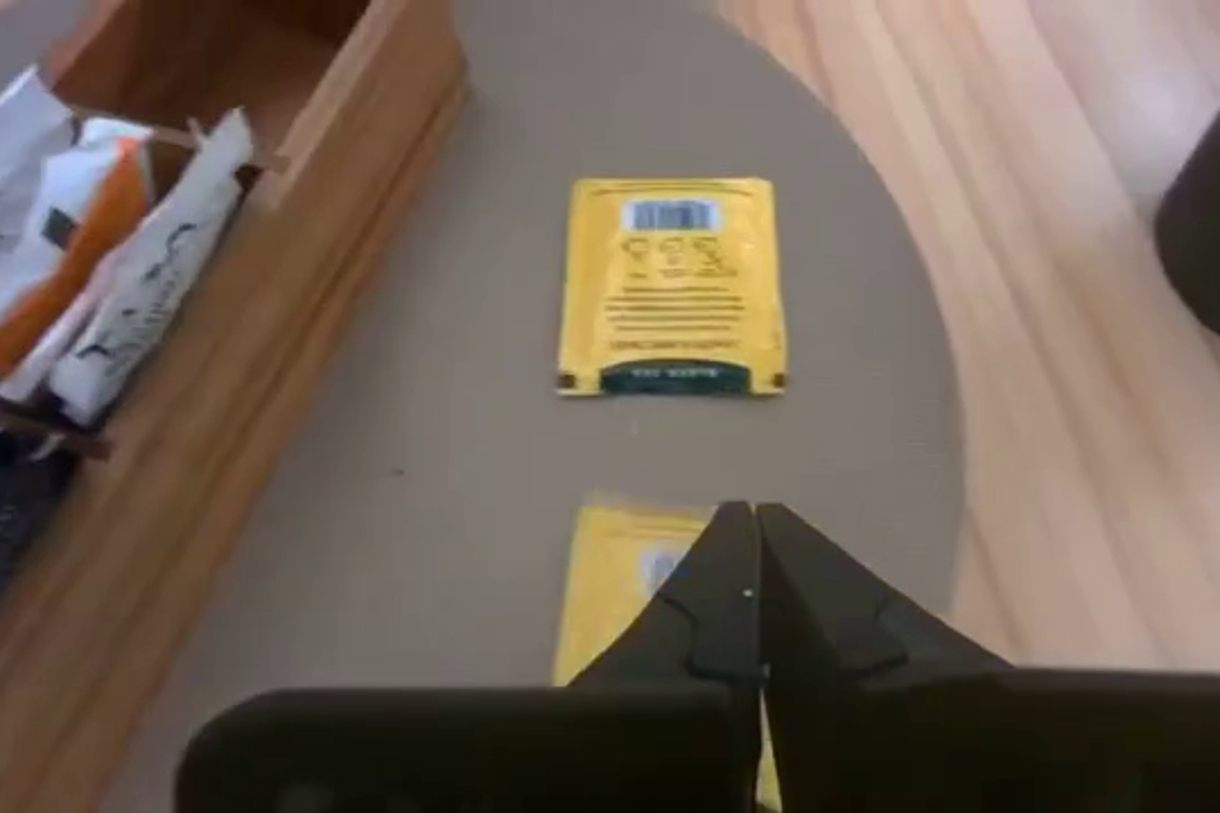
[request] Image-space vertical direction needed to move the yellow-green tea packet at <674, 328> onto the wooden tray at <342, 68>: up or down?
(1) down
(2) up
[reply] (2)
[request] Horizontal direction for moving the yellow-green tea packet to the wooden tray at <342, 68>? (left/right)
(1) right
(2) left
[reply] (2)
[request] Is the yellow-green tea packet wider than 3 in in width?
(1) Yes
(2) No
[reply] (2)
